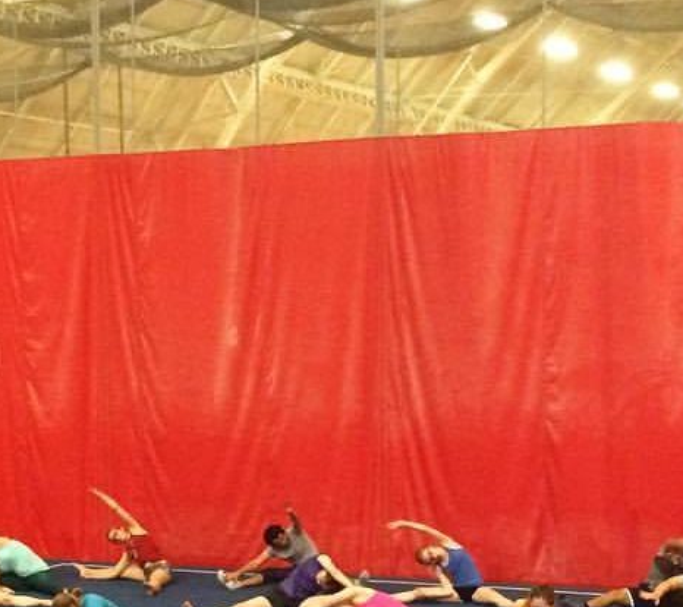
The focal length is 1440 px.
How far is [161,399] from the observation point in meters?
14.8

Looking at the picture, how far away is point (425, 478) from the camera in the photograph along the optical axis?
44.6ft

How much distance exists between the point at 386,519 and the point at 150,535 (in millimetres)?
2498

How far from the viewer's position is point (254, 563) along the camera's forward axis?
12.8 m

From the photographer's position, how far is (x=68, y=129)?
52.5 feet

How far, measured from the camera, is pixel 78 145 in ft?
52.2

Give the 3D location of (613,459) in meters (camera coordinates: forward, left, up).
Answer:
(12.90, -2.45, -1.41)

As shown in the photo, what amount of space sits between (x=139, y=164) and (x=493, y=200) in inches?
154

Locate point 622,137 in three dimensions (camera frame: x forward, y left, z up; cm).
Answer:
(1317, -251, 147)

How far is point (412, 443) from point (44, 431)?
421 centimetres

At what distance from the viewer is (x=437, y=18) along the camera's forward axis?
14.4m

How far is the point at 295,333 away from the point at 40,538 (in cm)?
373

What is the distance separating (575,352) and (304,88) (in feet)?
13.2

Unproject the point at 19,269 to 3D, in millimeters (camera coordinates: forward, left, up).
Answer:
(15655, 3492, 367)

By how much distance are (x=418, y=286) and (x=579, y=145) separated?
1.97 meters

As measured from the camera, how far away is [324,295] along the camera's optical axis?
46.6ft

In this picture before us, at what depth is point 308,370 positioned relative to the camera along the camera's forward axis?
14.2 m

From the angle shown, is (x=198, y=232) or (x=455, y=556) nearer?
(x=455, y=556)

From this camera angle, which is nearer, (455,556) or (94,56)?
(455,556)

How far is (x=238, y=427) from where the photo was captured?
47.4 feet
